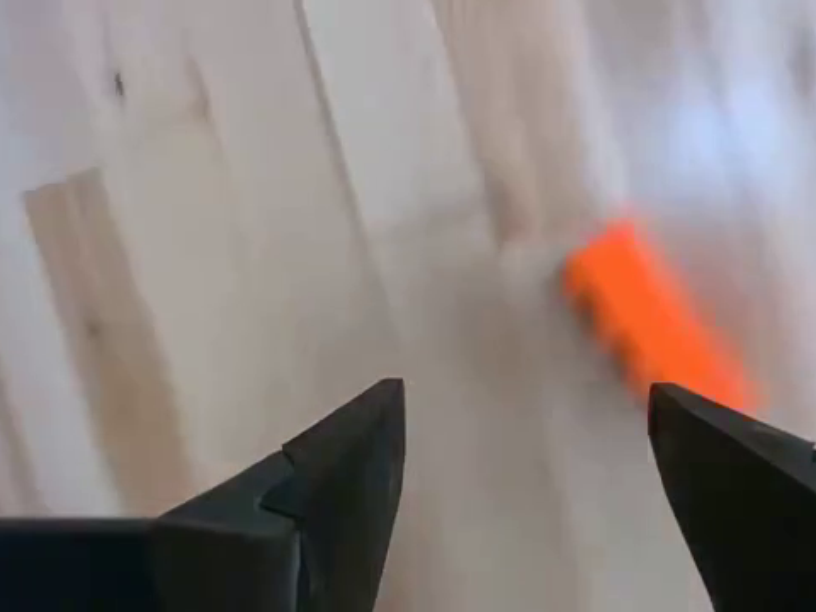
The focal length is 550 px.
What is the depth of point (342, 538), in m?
0.070
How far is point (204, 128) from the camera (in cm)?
19.6
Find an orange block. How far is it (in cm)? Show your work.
Pixel: (658, 323)
Opposite edges: (615, 366), (701, 302)
Apparent size = √((701 − 615)² + (366 − 302)²) = 107 px
Actual size ≈ 3.3 cm
Distance from the camera = focal length × actual size / apparent size = 550 × 3.3 / 107 = 17.0 cm
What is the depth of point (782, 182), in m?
0.164
